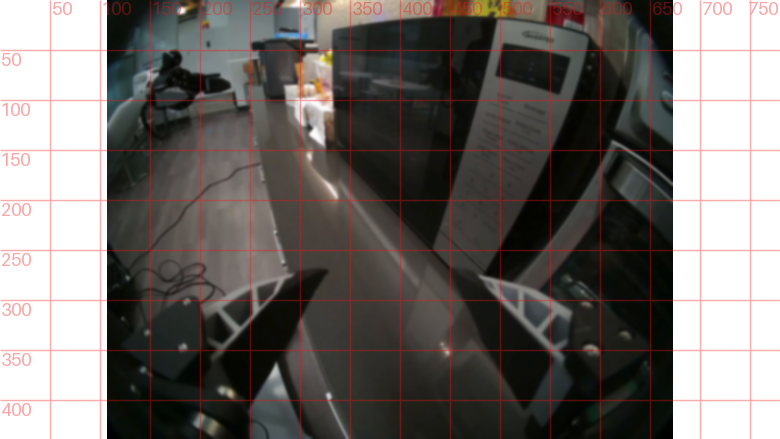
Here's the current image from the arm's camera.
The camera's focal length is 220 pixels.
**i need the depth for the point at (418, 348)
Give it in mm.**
225 millimetres.

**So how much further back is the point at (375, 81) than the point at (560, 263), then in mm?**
168 millimetres.

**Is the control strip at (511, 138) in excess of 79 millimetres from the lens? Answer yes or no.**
Yes.

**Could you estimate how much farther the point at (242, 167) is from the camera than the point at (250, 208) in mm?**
509 millimetres.

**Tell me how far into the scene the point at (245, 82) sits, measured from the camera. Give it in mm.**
3609 millimetres.

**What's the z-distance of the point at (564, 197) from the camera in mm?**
168 millimetres.

